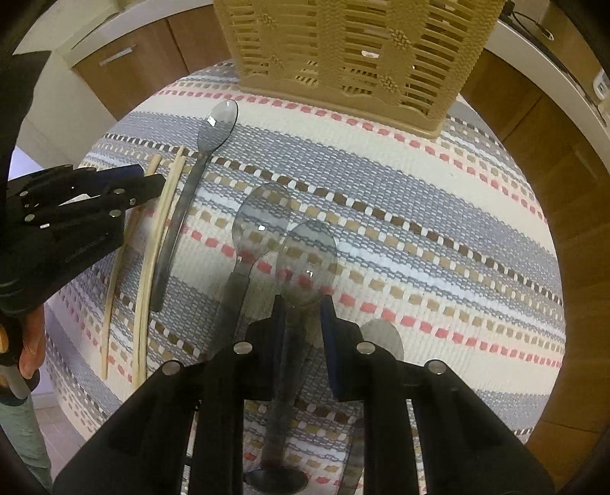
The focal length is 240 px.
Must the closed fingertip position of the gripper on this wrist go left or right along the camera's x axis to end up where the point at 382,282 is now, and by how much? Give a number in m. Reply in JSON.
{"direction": "right", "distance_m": 0.045}

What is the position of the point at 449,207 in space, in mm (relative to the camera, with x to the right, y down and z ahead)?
(102, -28, 140)

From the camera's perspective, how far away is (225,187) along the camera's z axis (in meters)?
0.153

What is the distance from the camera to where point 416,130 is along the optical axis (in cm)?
15.2

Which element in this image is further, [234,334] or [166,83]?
[166,83]

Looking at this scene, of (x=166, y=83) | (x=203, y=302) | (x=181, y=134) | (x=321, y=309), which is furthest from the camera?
(x=166, y=83)

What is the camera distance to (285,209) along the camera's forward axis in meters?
0.146

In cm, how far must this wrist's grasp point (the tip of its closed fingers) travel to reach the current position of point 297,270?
2.5

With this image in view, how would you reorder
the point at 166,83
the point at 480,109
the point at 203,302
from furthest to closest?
1. the point at 166,83
2. the point at 480,109
3. the point at 203,302

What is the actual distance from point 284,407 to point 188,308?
3.37 inches

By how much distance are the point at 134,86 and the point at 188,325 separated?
23.56 inches

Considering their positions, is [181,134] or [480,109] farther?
[480,109]

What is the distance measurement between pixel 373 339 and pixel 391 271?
4.1cm

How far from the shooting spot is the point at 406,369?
0.066m

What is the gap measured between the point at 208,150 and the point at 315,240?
0.358 feet

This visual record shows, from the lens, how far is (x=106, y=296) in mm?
139

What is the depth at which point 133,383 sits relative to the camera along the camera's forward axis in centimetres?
12.1

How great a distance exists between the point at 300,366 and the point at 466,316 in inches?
4.33

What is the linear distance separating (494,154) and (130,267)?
32.1cm

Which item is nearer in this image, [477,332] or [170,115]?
[477,332]

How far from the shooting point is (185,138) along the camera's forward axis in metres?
0.169

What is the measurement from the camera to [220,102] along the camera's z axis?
0.579ft

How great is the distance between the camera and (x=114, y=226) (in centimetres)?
9.5

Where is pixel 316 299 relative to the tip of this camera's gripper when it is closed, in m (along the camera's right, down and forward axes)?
(0.006, -0.007, 0.002)

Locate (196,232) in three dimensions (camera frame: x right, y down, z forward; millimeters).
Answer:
(-72, -10, 146)

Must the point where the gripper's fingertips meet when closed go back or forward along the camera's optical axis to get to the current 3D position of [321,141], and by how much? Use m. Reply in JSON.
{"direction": "forward", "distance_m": 0.029}

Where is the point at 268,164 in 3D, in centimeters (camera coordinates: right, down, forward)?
(-2.5, -5.8, 15.5)
